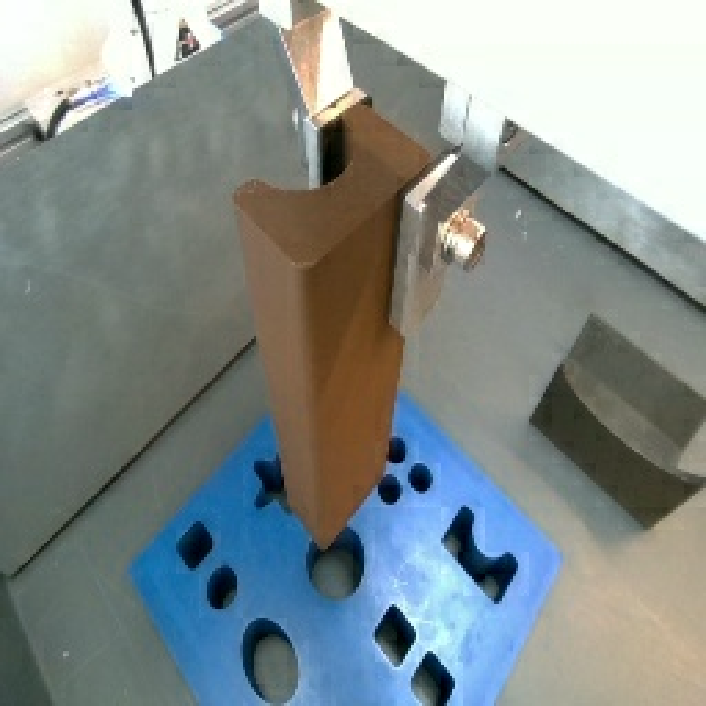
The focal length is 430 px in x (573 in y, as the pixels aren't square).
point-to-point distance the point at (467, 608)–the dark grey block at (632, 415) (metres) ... 0.25
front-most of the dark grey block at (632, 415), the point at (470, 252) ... point at (470, 252)
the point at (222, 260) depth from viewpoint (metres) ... 0.43
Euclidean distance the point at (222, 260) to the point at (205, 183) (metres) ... 0.06
